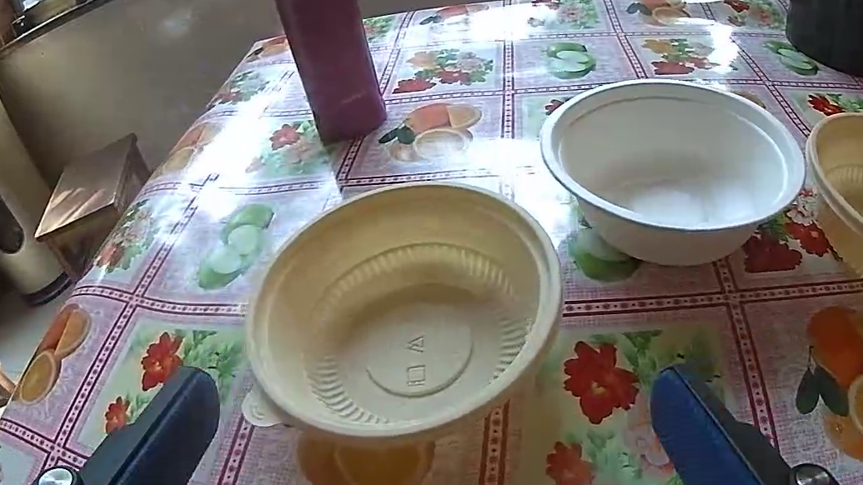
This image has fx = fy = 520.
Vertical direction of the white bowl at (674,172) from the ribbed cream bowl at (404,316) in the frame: up
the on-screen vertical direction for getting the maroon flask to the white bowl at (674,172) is down
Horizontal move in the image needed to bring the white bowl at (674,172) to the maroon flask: left.
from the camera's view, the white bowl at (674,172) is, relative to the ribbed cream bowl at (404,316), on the right.
